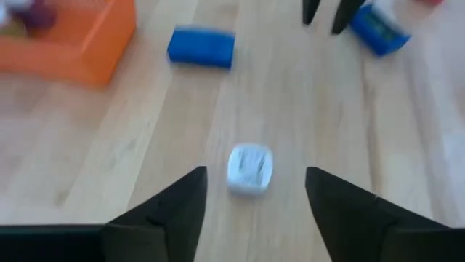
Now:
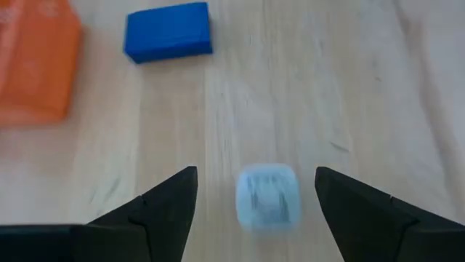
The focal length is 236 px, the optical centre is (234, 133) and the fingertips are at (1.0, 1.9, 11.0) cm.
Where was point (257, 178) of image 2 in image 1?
[246, 151]
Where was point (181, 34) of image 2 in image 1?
[212, 52]
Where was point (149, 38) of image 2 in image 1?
[188, 48]
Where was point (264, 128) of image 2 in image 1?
[254, 129]
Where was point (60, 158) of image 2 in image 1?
[92, 115]
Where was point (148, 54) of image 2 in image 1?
[184, 57]
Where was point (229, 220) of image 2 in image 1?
[216, 187]
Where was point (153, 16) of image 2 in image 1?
[195, 34]
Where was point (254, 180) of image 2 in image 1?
[243, 152]
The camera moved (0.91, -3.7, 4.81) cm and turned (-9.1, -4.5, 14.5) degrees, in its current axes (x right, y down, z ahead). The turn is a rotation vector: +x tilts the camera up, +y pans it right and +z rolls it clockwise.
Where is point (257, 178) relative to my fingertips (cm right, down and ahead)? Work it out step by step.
Match in image 1: (246, 151)
Lens distortion: small
Corrected for the turn = (246, 151) rotated by (9.1, 4.5, -14.5) degrees = (264, 108)
Shift in y = 108 - 178 = -70 px
Pixels from centre = 108 - 133 = -25 px
Depth = (focal length × move down - pixels from centre × move ahead) / shift = (236 × (-3.7) - (-25) × 4.81) / (-70) = (-873.2 - (-120.25)) / (-70) = -752.95 / (-70) = 10.8 cm
Right of the camera = (x - centre x) × depth / focal length = (257 - 234) × 10.8 / 236 = 1.1 cm
Down from the camera = (y - centre y) × depth / focal length = (178 - 133) × 10.8 / 236 = 2.1 cm
From the fingertips = (right, down, depth) - fingertips = (1.1, 2.1, 10.8) - (1.0, 1.9, 11.0) = (0.1, 0.2, -0.2) cm
Between the fingers? yes
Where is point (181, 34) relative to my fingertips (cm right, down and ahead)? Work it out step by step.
Match in image 1: (212, 52)
Lens distortion: small
Corrected for the turn = (212, 52) rotated by (9.1, 4.5, -14.5) degrees = (204, 15)
Shift in x = 204 - 181 = 23 px
Pixels from centre = 204 - 234 = -30 px
Depth = (focal length × move right - pixels from centre × move ahead) / shift = (236 × 0.91 - (-30) × 4.81) / 23 = (214.76 - (-144.3)) / 23 = 359.06 / 23 = 15.6 cm
Right of the camera = (x - centre x) × depth / focal length = (181 - 234) × 15.6 / 236 = -3.5 cm
Down from the camera = (y - centre y) × depth / focal length = (34 - 133) × 15.6 / 236 = -6.5 cm
From the fingertips = (right, down, depth) - fingertips = (-3.5, -6.5, 15.6) - (1.0, 1.9, 11.0) = (-4.5, -8.4, 4.6) cm
Between the fingers? no
